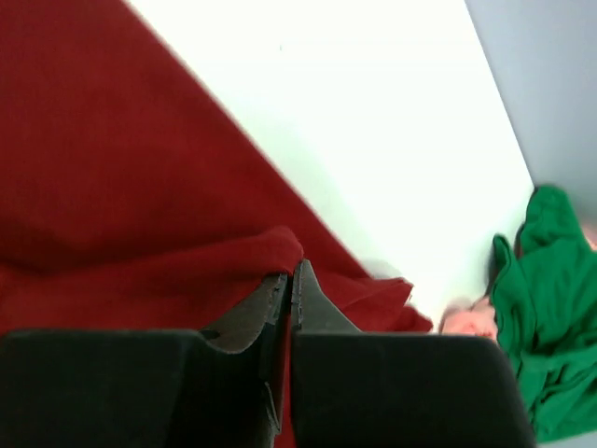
For this image, determine the depth of the red cloth @ column 271, row 246. Measure in centimetres. Just the number.

16.4

Range to the surface at column 445, row 277? Measure in centimetres. Just the number.

31.5

distance camera the surface at column 72, row 302
Measure in centimetres. Just the number.

14.4

How far is the surface at column 392, row 210 from where the picture was taken? Measure in centimetres. Just the number.

25.9

The surface at column 396, row 141 is how far from the camera? Measure in centimetres. Just the number.

24.9

Tell me the distance between the camera and the surface at column 341, row 255. Measure in centimetres. Just the number.

22.8

How far is the surface at column 266, row 174 from me, looking through this camera? Measure in centimetres. Just the number.

18.9

Would the surface at column 305, row 40 be more than 10 cm from the camera in this shot? Yes or no?

yes

